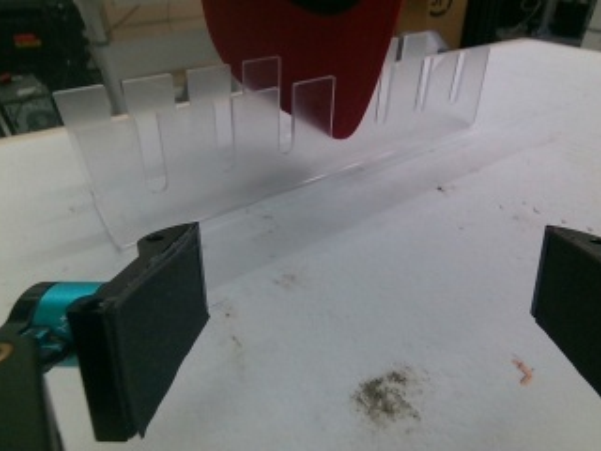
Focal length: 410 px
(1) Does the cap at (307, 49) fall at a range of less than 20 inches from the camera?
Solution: yes
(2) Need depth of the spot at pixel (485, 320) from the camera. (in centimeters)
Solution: 17.7 centimeters
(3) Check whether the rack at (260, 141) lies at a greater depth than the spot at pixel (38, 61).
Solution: no
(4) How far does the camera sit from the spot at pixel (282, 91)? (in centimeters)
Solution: 24.7 centimeters
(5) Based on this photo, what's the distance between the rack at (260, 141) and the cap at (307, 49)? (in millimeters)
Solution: 61 millimeters
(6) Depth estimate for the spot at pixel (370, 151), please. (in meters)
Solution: 0.296 meters
